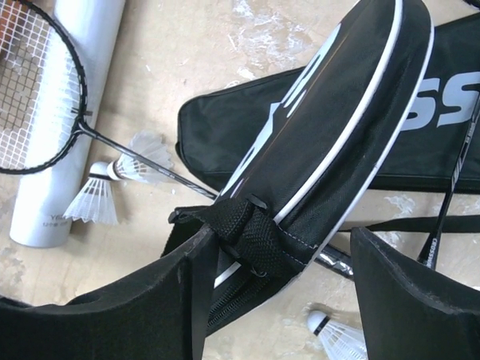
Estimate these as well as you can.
A gripper heading camera-right to come level with the shuttlecock near <92, 205> halts here. Which error is this, stopped short or overshot?
Overshot
Should someone who says the white tube near <90, 17> appears left of the gripper in the wrist camera view be corrected?
No
If the robot kept only the right half of the image, would the white tube near <90, 17> still be visible?
No
